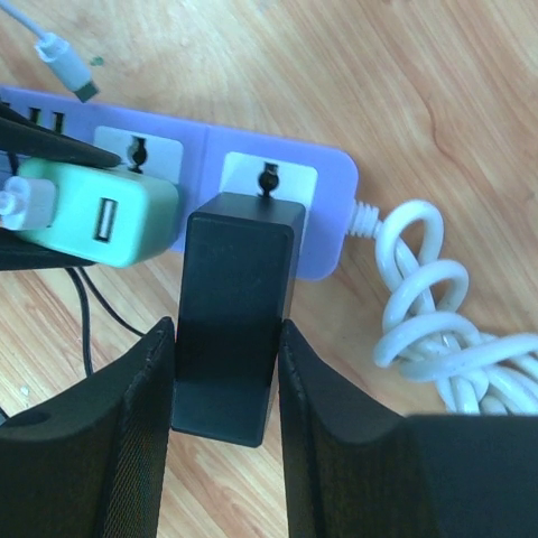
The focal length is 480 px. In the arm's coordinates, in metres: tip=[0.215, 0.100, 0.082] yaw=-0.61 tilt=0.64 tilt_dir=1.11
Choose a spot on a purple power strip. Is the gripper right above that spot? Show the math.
Purple power strip: at (200, 150)
Where the gripper would land: (227, 329)
Error right in the image ≈ -0.016 m
Error up in the image ≈ 0.054 m
Image right, in the arm's axes = (cos(yaw), sin(yaw)) = (cos(-0.61), sin(-0.61)) = (0.820, -0.573)
Image up, in the arm's axes = (-sin(yaw), cos(yaw)) = (0.573, 0.820)
Move = error right × image right + error up × image up = -0.016 × (0.820, -0.573) + 0.054 × (0.573, 0.820) = (0.018, 0.053) m
New position = tip + move = (0.215, 0.100) + (0.018, 0.053) = (0.233, 0.153) m
Length of the move = √(0.018² + 0.053²) = 0.056 m
Lined up (within 0.02 m)? 0.056 ≥ 0.02, so no
